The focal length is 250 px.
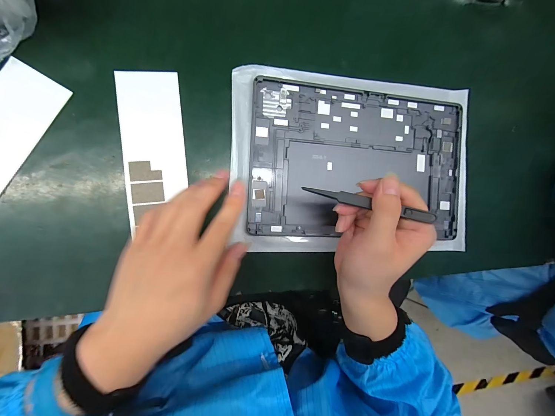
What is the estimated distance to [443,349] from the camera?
3.705ft

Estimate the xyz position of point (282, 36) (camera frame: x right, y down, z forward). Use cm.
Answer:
(0.6, -19.8, 28.6)

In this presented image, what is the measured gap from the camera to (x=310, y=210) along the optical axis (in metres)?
0.277

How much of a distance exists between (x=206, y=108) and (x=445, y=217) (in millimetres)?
307

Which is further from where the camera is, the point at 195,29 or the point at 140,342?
the point at 195,29

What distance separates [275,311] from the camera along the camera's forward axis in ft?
1.231

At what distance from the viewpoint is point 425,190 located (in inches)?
12.11

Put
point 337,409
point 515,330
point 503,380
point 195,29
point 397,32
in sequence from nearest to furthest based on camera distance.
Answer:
point 337,409 < point 195,29 < point 397,32 < point 515,330 < point 503,380

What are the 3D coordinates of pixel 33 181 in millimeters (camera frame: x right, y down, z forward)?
(-228, -24, 232)

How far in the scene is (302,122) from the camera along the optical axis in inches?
10.78

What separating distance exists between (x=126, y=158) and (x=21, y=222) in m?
0.109

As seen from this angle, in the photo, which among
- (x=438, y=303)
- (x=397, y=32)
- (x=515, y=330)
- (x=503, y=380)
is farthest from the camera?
(x=503, y=380)

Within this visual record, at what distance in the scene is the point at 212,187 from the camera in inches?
8.33

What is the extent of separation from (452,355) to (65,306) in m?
1.416

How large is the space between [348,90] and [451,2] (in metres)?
0.196

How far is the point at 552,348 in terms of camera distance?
1.463ft

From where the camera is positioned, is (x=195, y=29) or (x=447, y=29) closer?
(x=195, y=29)

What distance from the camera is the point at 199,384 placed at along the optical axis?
24.9cm

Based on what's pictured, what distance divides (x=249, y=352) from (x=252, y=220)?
0.146m

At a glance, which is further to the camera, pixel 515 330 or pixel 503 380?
pixel 503 380

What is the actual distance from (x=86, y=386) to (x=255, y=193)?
204mm

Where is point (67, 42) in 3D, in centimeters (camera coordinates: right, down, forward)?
(-19.9, -15.7, 23.6)

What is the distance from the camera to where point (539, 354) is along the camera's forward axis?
0.503 meters
